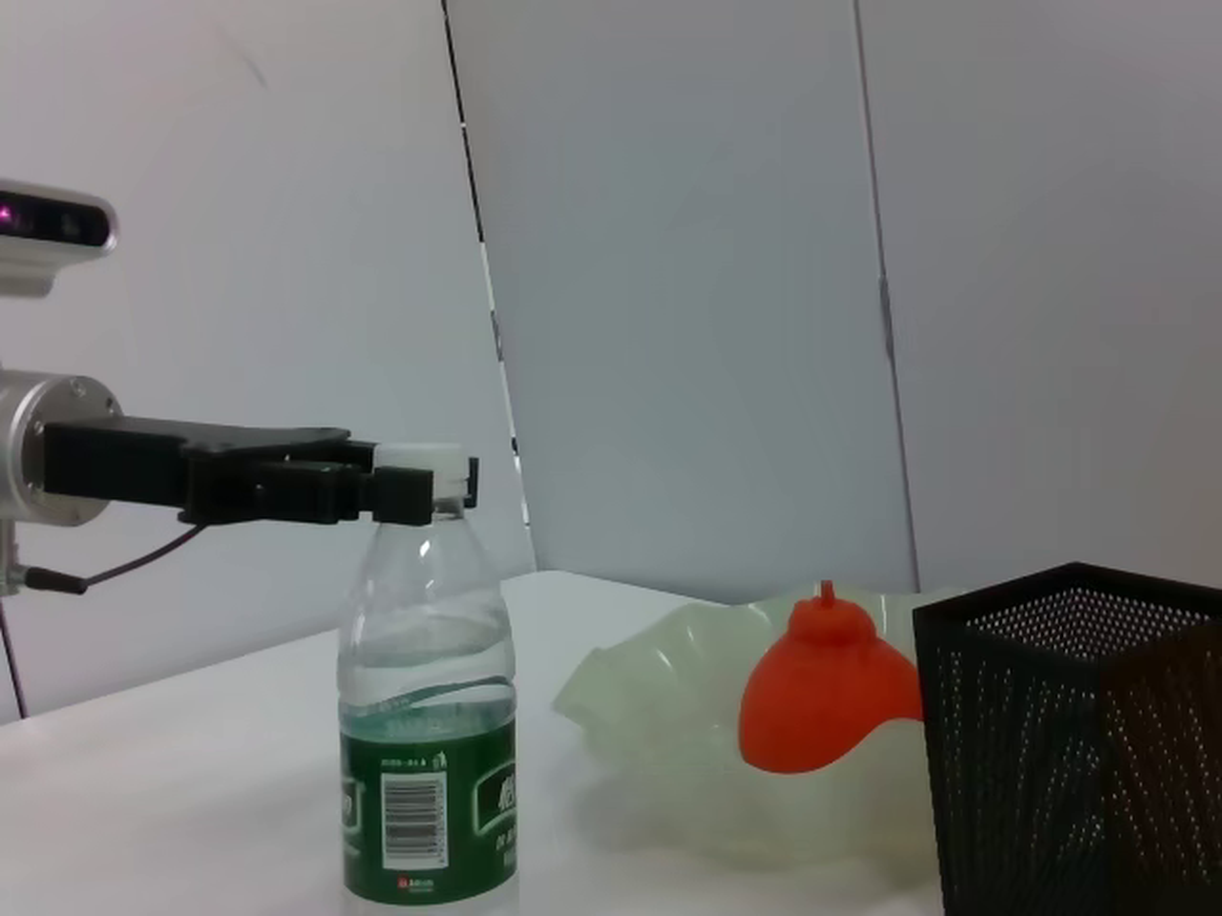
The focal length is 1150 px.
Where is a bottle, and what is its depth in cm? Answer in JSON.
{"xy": [426, 640], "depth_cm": 36.9}
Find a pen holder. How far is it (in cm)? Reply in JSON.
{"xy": [1072, 678], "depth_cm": 30.9}
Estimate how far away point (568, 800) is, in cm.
52.7
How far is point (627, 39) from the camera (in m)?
0.786
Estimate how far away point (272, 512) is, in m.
0.380
